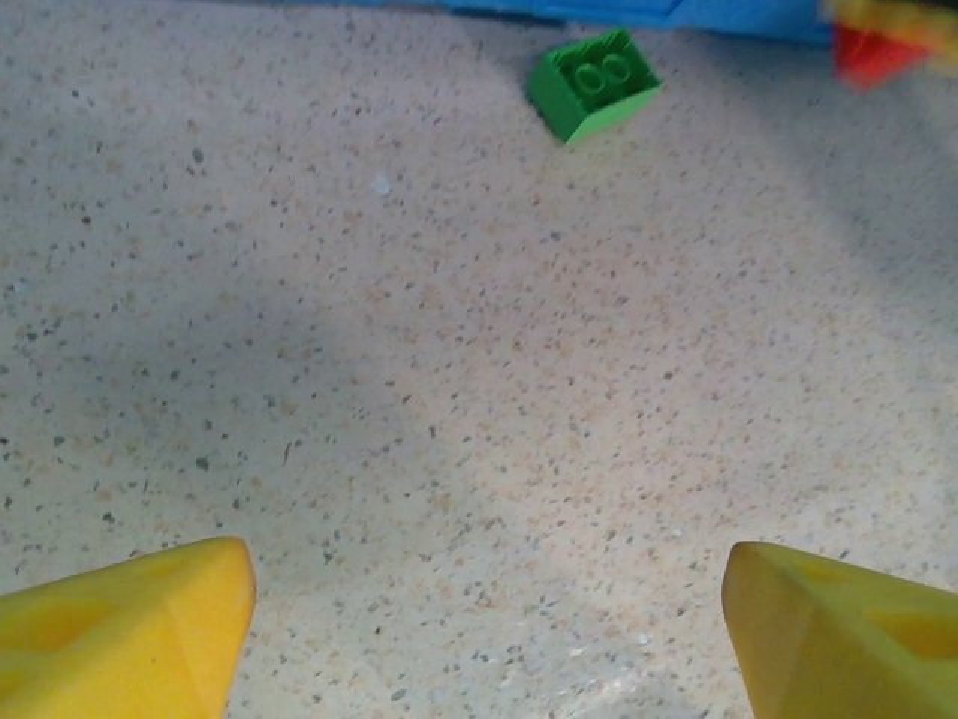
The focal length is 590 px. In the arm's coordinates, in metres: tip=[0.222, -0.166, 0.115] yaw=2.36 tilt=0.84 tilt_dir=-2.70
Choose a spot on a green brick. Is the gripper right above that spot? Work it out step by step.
Green brick: at (593, 83)
Going straight down, the gripper lands at: (370, 556)
Error right in the image ≈ 0.078 m
Error up in the image ≈ 0.190 m
Image right, in the arm's axes = (cos(yaw), sin(yaw)) = (cos(2.36), sin(2.36)) = (-0.710, 0.704)
Image up, in the arm's axes = (-sin(yaw), cos(yaw)) = (-0.704, -0.710)
Move = error right * image right + error up * image up = 0.078 * (-0.710, 0.704) + 0.190 * (-0.704, -0.710) = (-0.189, -0.080) m
New position = tip + move = (0.222, -0.166) + (-0.189, -0.080) = (0.033, -0.246) m
Length of the move = sqrt((-0.189)^2 + (-0.080)^2) = 0.205 m
Lined up (within 0.02 m)? 0.205 >= 0.02, so no
